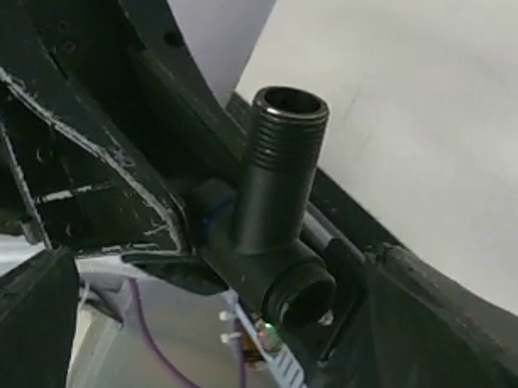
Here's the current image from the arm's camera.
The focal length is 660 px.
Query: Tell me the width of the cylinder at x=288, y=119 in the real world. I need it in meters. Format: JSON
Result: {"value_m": 0.018}
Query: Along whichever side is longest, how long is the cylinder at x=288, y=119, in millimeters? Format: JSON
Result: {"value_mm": 44}
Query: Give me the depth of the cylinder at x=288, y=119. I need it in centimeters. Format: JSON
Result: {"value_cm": 16.2}
